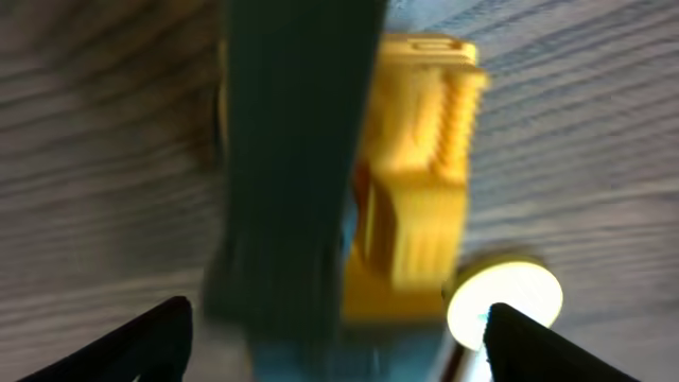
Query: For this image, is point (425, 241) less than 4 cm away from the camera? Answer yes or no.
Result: no
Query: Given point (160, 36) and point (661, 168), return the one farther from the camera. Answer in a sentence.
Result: Of point (160, 36) and point (661, 168), the more distant from the viewpoint is point (661, 168).
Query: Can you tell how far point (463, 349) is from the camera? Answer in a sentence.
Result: The camera sees point (463, 349) at a depth of 17 cm.
